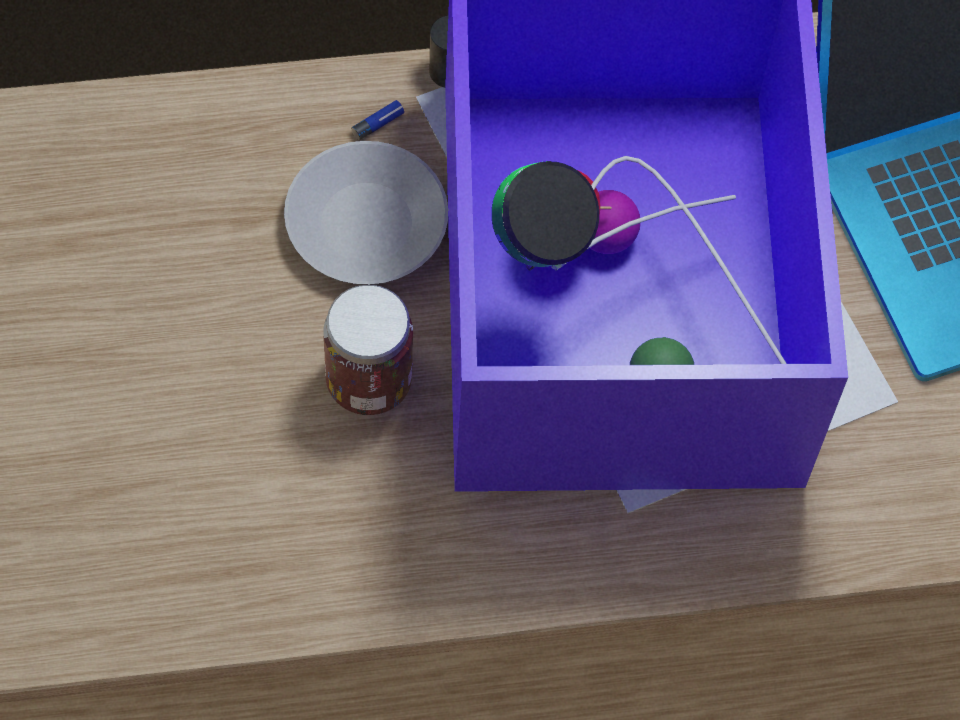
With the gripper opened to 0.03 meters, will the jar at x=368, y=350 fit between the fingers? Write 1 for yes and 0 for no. 0
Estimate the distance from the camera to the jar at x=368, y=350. 2.06 meters
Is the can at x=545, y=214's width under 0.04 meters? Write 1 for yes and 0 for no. 0
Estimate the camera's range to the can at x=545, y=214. 2.04 meters
